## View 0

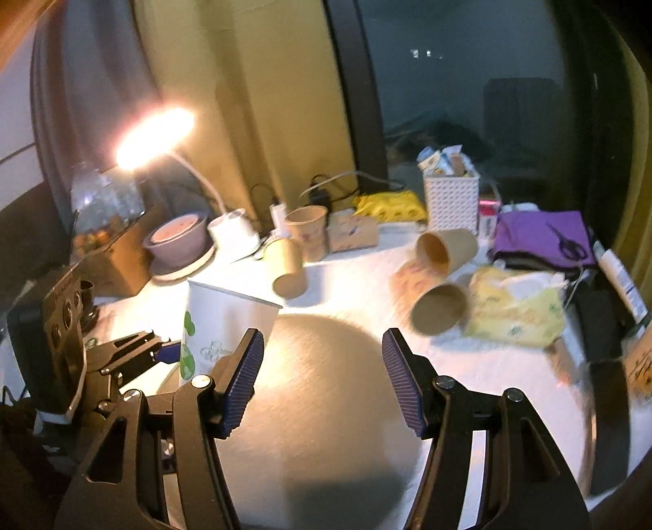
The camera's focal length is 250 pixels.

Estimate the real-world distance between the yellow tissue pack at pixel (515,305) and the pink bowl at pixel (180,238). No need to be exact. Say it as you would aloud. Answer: fifty-six centimetres
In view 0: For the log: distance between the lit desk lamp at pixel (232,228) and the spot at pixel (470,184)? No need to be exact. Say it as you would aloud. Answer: forty-seven centimetres
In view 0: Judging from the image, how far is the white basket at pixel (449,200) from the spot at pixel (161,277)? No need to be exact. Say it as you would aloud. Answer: sixty centimetres
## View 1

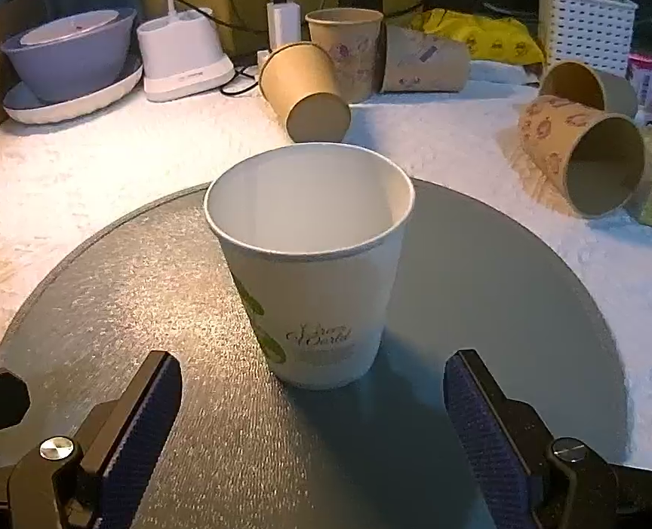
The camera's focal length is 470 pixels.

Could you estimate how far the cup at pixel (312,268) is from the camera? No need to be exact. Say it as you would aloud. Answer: fourteen centimetres
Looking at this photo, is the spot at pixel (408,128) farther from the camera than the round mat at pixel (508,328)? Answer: yes
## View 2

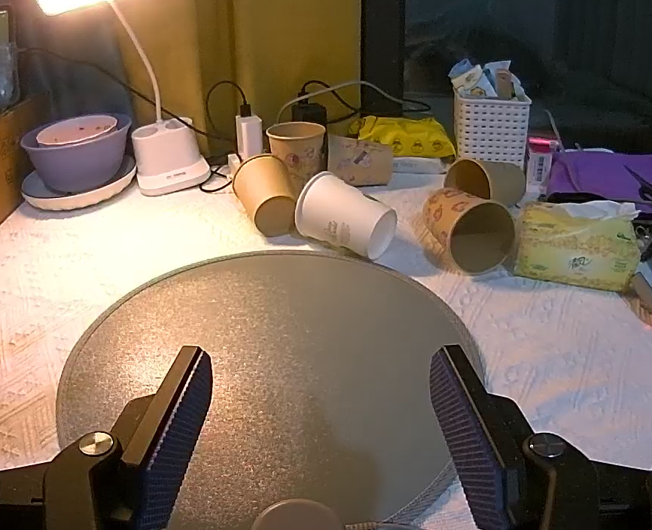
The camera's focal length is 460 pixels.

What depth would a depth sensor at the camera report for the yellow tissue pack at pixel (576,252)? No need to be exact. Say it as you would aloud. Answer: thirty-eight centimetres
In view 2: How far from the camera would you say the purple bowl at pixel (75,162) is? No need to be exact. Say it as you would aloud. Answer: fifty-three centimetres
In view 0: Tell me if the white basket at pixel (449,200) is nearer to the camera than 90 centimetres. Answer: yes
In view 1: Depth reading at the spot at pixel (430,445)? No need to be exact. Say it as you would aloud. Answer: seventeen centimetres
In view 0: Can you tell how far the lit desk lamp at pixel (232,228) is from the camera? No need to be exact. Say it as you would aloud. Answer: fifty-one centimetres
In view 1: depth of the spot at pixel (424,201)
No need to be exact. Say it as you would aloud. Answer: twenty-nine centimetres
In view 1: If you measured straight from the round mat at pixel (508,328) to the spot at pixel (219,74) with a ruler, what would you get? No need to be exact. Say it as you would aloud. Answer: forty centimetres
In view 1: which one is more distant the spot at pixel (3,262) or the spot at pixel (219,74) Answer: the spot at pixel (219,74)
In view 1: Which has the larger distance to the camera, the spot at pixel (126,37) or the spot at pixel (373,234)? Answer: the spot at pixel (126,37)
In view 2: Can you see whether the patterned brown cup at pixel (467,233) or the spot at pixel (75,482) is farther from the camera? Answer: the patterned brown cup at pixel (467,233)
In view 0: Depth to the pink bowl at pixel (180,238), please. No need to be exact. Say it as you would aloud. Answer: forty-five centimetres
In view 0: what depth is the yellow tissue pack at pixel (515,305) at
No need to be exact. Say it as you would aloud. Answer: twenty-one centimetres
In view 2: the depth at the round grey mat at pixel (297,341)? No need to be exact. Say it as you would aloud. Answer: thirty-five centimetres
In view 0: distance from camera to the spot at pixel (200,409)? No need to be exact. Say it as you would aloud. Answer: seven centimetres
